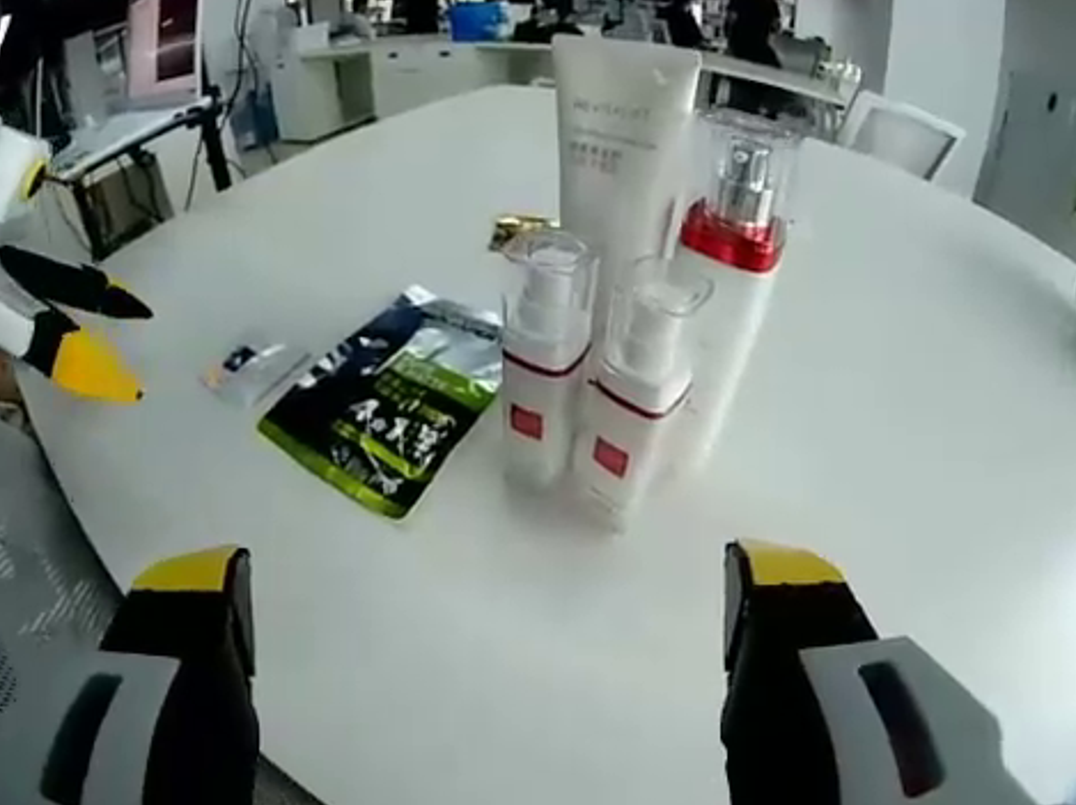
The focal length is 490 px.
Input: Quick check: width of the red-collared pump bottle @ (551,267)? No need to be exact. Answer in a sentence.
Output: To fit around the red-collared pump bottle @ (551,267), the fingers should spread 3 cm.
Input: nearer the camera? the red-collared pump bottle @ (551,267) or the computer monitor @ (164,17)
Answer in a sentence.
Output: Looking at the red-collared pump bottle @ (551,267) and the computer monitor @ (164,17), what sits nearer the lens is the red-collared pump bottle.
